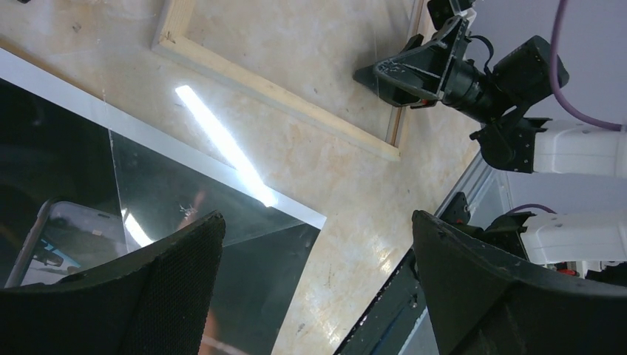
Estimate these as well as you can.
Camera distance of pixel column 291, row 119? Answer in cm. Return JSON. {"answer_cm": 35.2}
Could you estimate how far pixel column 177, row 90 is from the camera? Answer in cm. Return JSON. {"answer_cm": 27.1}
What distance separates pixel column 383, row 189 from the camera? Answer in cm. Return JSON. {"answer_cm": 46.6}
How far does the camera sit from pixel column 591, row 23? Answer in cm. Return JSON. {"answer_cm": 51.2}
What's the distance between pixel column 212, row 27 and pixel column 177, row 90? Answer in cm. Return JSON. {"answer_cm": 6.8}
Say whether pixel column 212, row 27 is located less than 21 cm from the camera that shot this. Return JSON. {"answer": false}
